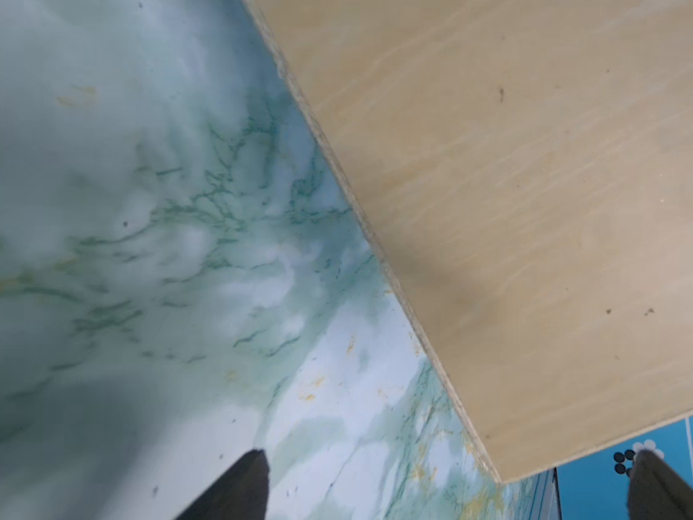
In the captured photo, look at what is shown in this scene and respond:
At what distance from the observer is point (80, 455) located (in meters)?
0.100

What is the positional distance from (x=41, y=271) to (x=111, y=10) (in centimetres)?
5.8

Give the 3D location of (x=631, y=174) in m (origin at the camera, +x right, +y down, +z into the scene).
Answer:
(0.079, -0.022, 0.101)

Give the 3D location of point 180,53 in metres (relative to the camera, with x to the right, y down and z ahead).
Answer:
(-0.043, -0.053, 0.125)

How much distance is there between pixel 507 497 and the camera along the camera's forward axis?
0.356 meters

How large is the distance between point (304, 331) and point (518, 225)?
8.4cm

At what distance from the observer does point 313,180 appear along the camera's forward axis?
0.548ft

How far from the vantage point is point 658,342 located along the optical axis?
11.5 centimetres

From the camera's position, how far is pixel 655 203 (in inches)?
4.02

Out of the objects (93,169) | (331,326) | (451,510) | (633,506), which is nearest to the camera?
(633,506)

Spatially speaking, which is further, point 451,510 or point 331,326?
point 451,510

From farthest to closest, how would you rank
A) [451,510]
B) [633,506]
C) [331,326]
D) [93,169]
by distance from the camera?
[451,510], [331,326], [93,169], [633,506]

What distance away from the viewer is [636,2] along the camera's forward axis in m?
0.088

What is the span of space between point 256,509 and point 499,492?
0.310 m

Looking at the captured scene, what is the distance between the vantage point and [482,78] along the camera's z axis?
10.1 cm

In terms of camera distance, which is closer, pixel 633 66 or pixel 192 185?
pixel 633 66

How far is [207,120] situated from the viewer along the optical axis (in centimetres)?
13.0

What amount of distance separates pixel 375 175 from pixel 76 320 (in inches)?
2.82

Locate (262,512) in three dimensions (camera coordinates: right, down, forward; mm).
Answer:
(-18, 54, 105)

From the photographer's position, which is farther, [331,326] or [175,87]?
[331,326]

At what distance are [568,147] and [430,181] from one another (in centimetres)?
3.9

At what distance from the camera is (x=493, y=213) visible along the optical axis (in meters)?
0.112
